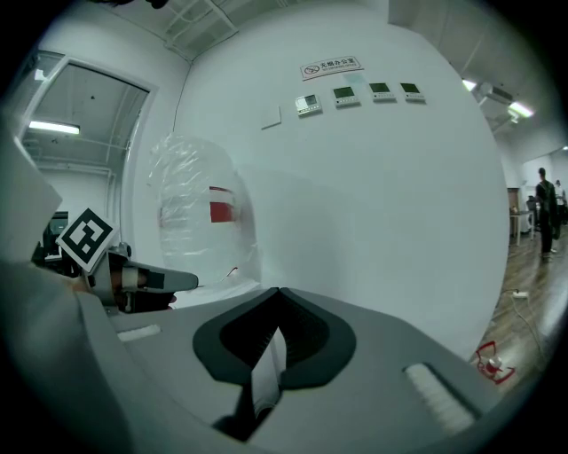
Of the point at (295,125) and the point at (374,248), the more remote from the camera is the point at (295,125).
Of the point at (227,150) and the point at (201,197), the more remote from the camera is the point at (227,150).
In camera coordinates, the point at (201,171) has a depth of 31 centimetres.
The real-world distance between the point at (339,119) and the point at (201,171) is approximately 44 centimetres.
